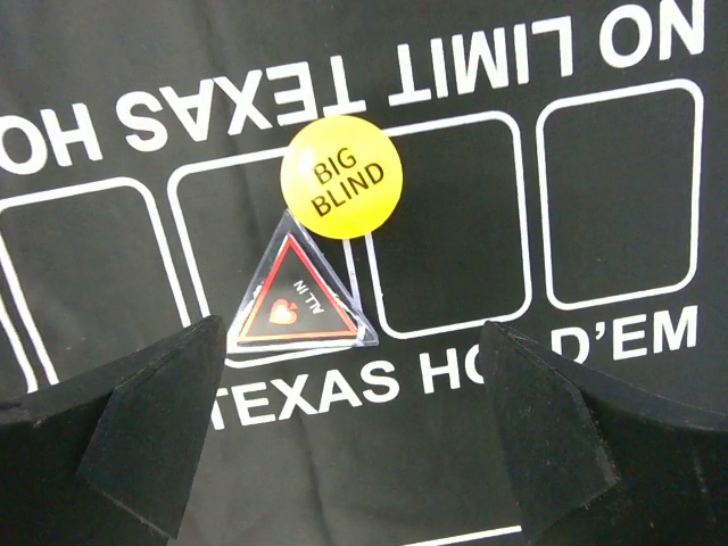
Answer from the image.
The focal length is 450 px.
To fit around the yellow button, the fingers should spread 0.05 m.
